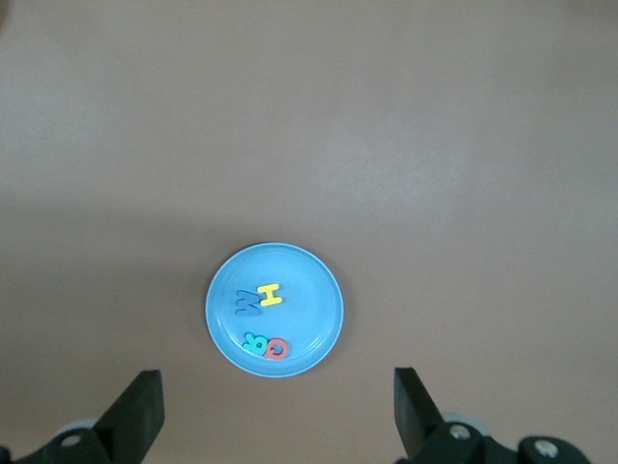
### The point at <580, 342> — depth? Roughly is fine. Reply in plain English.
About 591 mm.

### How far does the camera sit from the point at <201, 244>? Roughly is fine. Reply in plain English.
577 mm from the camera.

### Find the distance between the point at <41, 369> and the camera. Roughly is fine. Reply in plain English.
Looks like 594 mm.

### Depth to the point at <373, 352>, please. Roughly is fine. Reply in plain English.
Roughly 592 mm.

### What's the range from the camera to the point at <394, 342>? Roughly is fine. Reply in plain English.
Estimated at 591 mm.

### How far does the point at <378, 379> lie from the point of view of this shot? Roughly is fine. Reply in plain English.
It's roughly 596 mm from the lens.

### What's the camera depth reading for the point at <139, 332>? Roughly is fine. Reply in plain English.
Roughly 589 mm.

